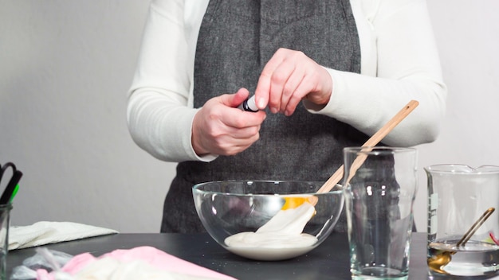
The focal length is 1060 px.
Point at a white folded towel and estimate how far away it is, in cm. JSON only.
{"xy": [52, 233], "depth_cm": 159.0}
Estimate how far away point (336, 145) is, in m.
1.921
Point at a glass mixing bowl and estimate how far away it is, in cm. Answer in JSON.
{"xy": [265, 206], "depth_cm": 142.3}
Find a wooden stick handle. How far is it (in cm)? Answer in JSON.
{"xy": [371, 144], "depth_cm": 150.0}
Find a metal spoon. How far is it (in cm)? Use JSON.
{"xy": [447, 254], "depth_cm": 133.9}
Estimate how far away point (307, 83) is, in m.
1.639
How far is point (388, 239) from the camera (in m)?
1.297
